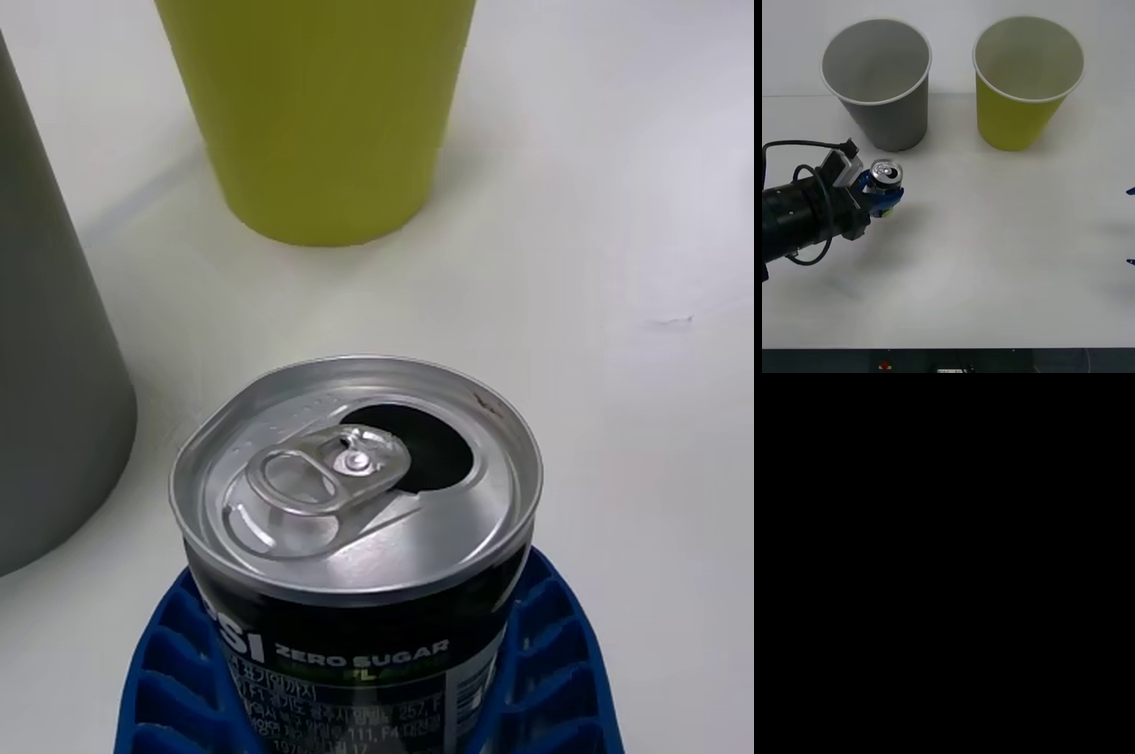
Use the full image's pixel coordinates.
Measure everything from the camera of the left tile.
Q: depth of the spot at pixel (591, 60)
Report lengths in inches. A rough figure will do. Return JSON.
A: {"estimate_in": 21}
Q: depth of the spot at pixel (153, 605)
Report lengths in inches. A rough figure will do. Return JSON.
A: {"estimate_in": 11}
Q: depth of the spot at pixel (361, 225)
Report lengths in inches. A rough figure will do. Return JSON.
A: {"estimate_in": 16}
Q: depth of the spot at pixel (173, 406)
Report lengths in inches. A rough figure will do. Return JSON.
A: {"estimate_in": 14}
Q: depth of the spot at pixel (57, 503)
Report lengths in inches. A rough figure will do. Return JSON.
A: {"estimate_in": 11}
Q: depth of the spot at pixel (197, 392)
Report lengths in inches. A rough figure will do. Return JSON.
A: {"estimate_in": 14}
